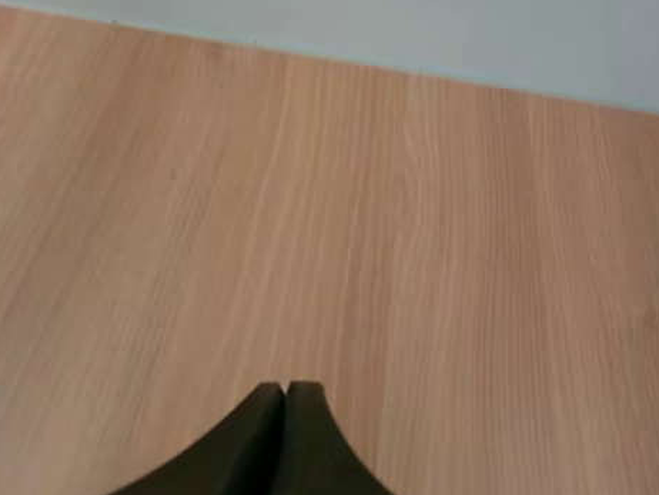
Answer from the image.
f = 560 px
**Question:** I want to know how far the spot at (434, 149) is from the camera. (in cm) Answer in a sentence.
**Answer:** Looking through the camera, the spot at (434, 149) is about 34 cm away.

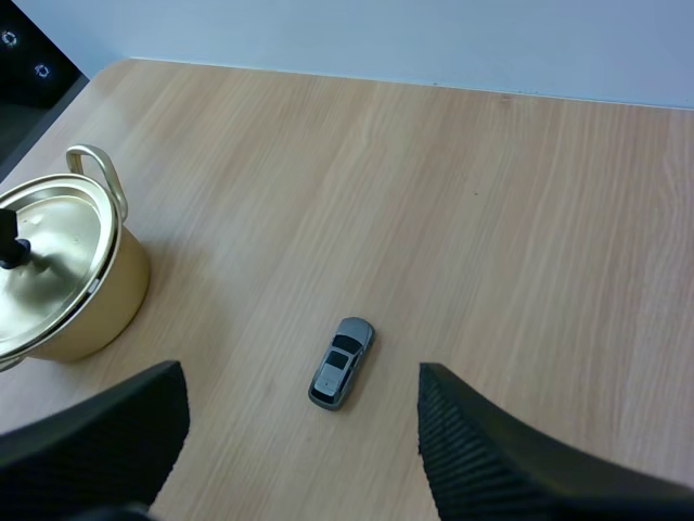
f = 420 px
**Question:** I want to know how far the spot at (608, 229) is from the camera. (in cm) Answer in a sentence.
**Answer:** Looking through the camera, the spot at (608, 229) is about 31 cm away.

